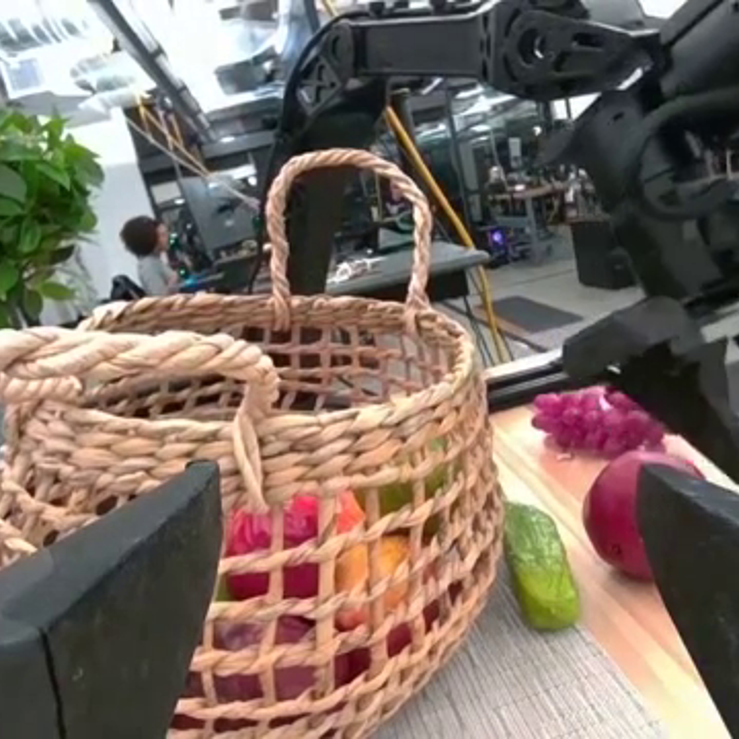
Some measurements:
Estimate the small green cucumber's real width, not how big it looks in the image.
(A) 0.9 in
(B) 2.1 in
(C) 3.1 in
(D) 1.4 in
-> D
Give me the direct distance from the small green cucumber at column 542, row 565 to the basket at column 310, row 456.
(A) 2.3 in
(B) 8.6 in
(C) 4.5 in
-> B
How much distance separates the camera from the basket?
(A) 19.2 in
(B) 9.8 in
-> B
